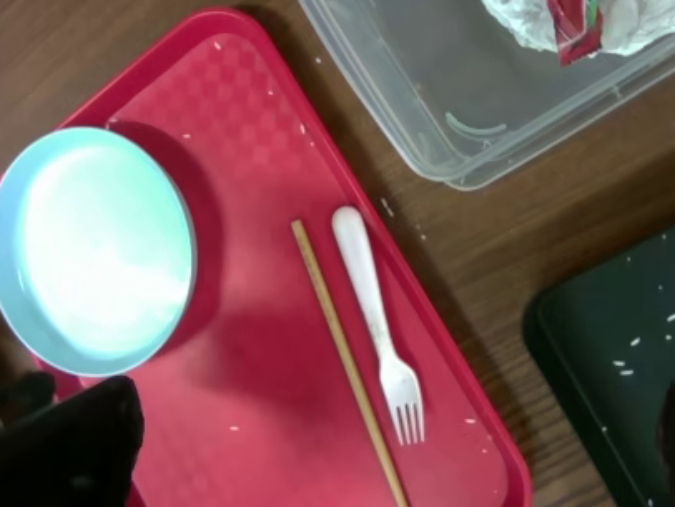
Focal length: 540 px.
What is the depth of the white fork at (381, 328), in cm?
36.2
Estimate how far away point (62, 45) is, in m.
0.423
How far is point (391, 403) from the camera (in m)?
0.359
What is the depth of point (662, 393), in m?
0.326
